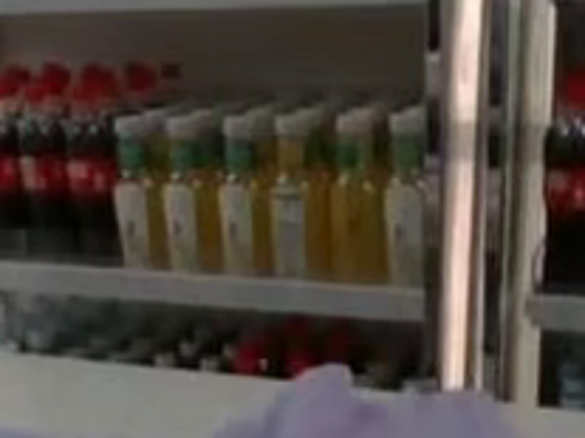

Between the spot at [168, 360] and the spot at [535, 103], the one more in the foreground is the spot at [535, 103].
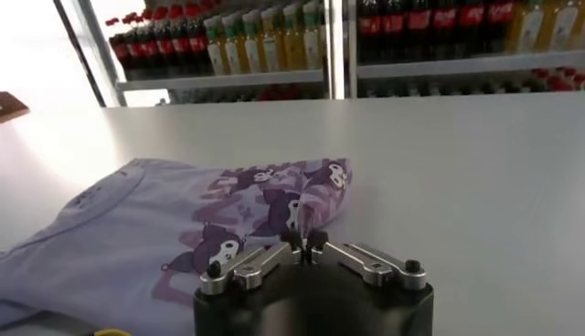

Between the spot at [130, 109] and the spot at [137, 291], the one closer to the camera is the spot at [137, 291].
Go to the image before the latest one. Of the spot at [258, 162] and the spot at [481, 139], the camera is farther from the spot at [258, 162].
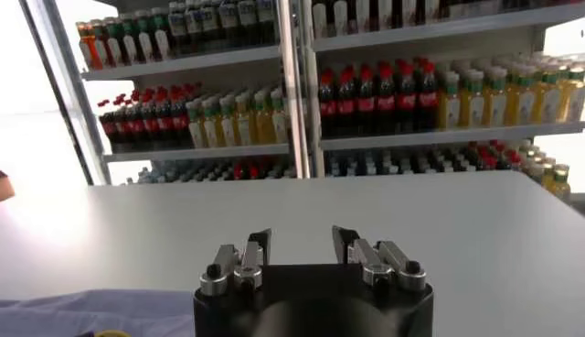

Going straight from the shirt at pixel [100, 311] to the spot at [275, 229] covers 24.4cm.
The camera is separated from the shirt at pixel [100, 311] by 34.9cm.
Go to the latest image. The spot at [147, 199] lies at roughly 65.4cm from the camera.
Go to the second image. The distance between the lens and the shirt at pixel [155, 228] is 26.6cm.
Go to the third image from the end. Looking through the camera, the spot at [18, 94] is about 133.7cm away.
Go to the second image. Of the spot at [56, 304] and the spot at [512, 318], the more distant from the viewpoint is the spot at [56, 304].
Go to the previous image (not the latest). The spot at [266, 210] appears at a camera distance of 26.0cm.
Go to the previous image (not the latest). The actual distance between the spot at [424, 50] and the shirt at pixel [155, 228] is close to 95.3cm.
